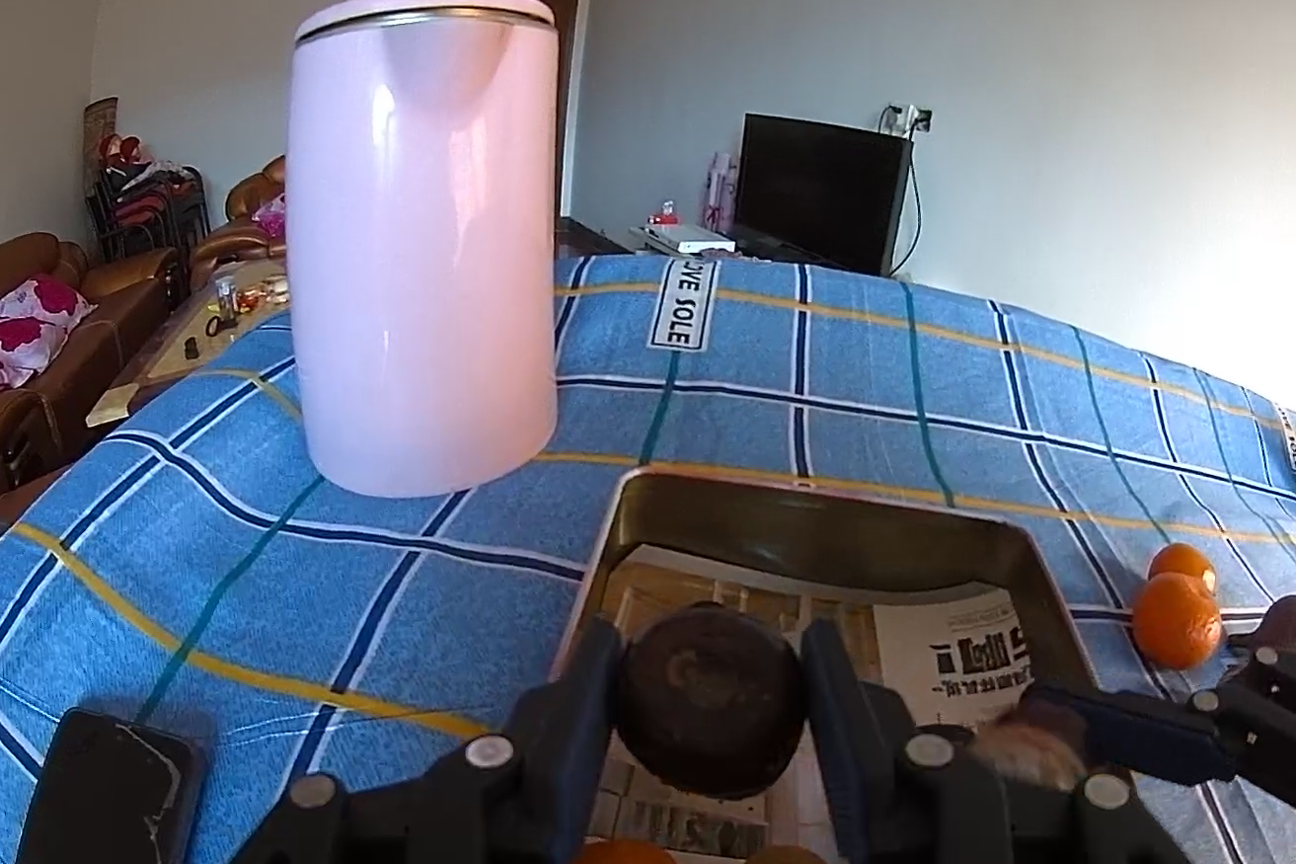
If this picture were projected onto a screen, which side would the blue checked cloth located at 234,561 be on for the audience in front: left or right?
left
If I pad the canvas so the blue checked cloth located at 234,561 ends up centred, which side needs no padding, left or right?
right
